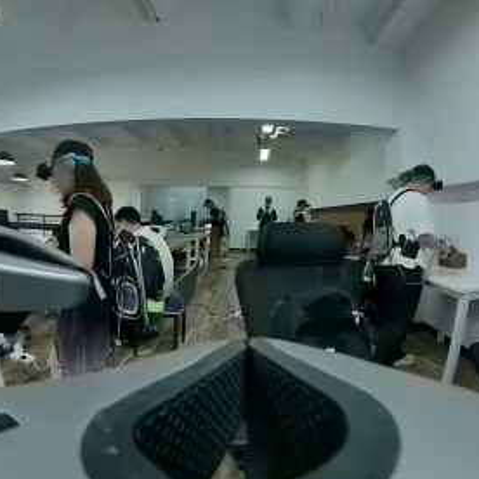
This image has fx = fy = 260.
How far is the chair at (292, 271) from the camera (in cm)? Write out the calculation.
Real size ~ 47.0 cm
Endpoints: (236, 291), (346, 253)
Size in pixels = sqrt((346 - 236)**2 + (291 - 253)**2) = 116 px
Distance from the camera = focal length * real size / size in pixels = 260 * 47.0 / 116 = 105.3 cm
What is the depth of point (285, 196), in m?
5.237
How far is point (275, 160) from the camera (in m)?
5.224
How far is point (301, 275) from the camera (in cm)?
101.2
